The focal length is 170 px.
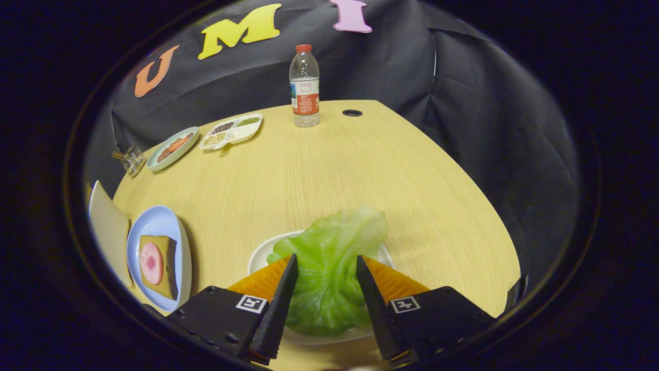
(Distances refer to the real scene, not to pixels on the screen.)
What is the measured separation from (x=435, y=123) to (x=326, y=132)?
0.65 meters

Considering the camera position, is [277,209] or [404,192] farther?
[404,192]

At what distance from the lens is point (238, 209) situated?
0.651ft

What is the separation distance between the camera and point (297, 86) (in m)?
0.27

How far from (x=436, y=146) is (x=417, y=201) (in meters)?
0.21

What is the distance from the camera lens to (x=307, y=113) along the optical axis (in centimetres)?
32.8

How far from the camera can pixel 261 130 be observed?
1.188 feet

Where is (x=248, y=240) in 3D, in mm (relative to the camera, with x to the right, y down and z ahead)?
(-101, 69, 168)

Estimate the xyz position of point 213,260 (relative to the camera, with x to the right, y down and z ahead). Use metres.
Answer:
(-0.146, 0.099, 0.142)

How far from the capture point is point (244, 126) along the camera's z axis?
13.88 inches

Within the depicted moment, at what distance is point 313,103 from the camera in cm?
31.7

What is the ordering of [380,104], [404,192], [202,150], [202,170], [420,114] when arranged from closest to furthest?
[404,192]
[202,170]
[202,150]
[380,104]
[420,114]

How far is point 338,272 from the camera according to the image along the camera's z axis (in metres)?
0.13

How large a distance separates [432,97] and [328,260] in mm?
888

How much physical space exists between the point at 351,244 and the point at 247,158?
25.6 centimetres

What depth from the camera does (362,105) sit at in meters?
0.48

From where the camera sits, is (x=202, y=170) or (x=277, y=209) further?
(x=202, y=170)

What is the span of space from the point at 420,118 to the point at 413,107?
3.11 inches

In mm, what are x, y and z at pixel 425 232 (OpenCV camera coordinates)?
(112, 60, 177)

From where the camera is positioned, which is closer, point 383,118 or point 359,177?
point 359,177

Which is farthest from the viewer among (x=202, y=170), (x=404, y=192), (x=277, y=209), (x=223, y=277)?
(x=202, y=170)

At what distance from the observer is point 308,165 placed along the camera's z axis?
0.26 m

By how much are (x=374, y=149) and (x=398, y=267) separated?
23.5 centimetres
